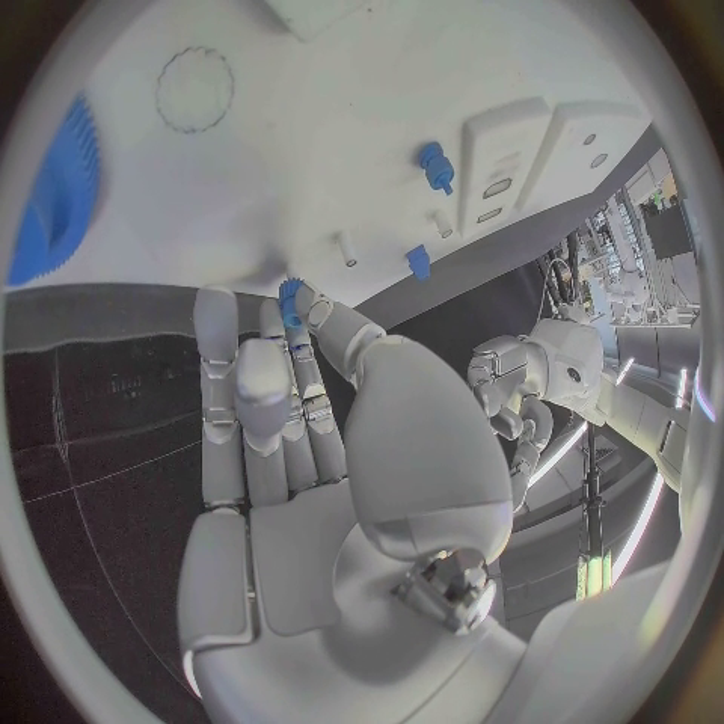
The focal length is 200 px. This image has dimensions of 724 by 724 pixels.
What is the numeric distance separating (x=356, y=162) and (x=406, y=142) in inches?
0.99

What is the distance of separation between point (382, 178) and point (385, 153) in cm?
1.6

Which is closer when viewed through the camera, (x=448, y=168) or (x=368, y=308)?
(x=448, y=168)

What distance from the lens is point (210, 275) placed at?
0.105 metres

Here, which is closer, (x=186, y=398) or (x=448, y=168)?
(x=448, y=168)

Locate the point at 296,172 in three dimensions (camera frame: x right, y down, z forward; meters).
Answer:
(-0.026, -0.066, 0.072)

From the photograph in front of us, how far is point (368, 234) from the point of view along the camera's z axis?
14.0cm

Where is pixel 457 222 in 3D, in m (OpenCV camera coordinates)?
(0.095, -0.103, 0.158)

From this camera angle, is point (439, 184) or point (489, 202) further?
point (489, 202)

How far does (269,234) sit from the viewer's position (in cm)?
10.1

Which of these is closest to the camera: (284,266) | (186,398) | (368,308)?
(284,266)

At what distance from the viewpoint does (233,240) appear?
0.091 meters

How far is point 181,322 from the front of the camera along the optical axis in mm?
133

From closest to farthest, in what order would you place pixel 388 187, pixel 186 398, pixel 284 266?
1. pixel 388 187
2. pixel 284 266
3. pixel 186 398

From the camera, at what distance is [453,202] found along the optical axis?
0.129 m

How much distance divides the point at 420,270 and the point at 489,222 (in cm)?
8.2

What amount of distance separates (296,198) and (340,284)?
12.2cm

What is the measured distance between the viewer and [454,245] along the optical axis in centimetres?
20.7

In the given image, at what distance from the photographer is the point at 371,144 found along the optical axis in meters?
0.070

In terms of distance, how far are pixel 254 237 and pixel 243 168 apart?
0.133ft

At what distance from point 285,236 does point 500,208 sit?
0.585 feet

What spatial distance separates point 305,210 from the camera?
9.6 centimetres

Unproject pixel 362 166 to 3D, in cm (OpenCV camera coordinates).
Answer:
(0.4, -7.5, 8.1)
